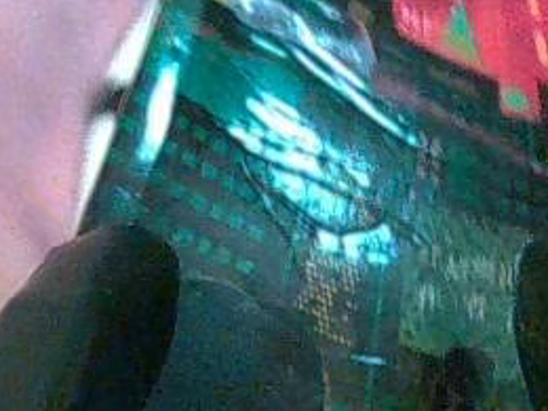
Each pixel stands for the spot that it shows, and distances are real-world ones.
Input: what is distance between point (287, 26) and point (138, 256)
Output: about 45 mm
Input: What depth does the camera see point (527, 81) at?
Output: about 130 mm
Input: distance from camera to point (287, 26)?
Output: about 125 mm
Input: Report the depth value at point (138, 256).
Output: about 99 mm
Input: Find the depth of point (53, 13).
Output: about 124 mm
